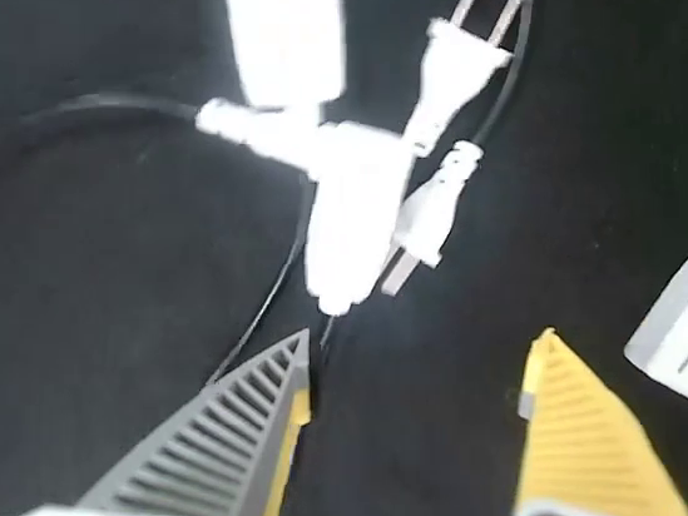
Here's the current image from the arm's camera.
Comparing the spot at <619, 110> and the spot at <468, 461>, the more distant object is the spot at <468, 461>.
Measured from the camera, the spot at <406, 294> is 18.9 cm away.
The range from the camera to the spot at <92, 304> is 19.5 cm.
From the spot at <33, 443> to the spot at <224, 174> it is 12.6 cm.
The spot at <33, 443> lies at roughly 21.2 cm from the camera.
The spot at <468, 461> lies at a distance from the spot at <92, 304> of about 14.2 cm.
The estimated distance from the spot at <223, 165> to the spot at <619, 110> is 12.1 cm.
